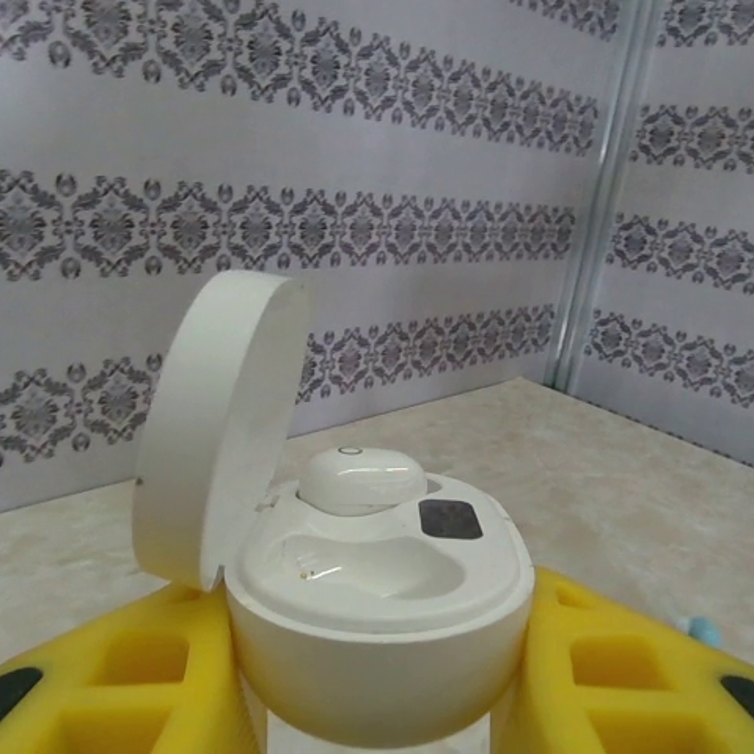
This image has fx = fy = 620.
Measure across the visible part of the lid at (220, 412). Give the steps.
Real size ≈ 3.6 cm
Edge pixels: (166, 579), (265, 274)
Apparent size = sqrt((265 - 166)^2 + (579 - 274)^2) = 321 px
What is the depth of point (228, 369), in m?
0.062
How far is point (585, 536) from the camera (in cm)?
50.5
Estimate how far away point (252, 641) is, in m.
0.068
